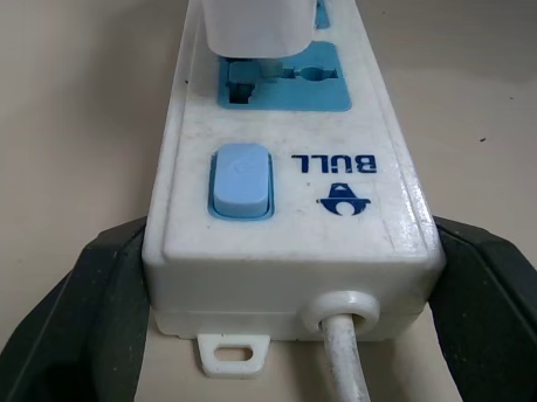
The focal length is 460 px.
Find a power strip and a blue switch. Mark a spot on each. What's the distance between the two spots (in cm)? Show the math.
Power strip: at (290, 221), depth ~ 8.8 cm
Blue switch: at (241, 175), depth ~ 9.2 cm
Difference in the image plane ~ 1.3 cm
Depth difference = 9.2 - 8.8 = 0.4 cm
Distance = sqrt(difference in the image plane**2 + depth difference**2) = sqrt(1.3**2 + 0.4**2) = 1.4 cm
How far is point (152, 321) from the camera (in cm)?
10.5
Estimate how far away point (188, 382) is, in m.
0.098
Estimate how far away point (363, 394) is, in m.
0.084
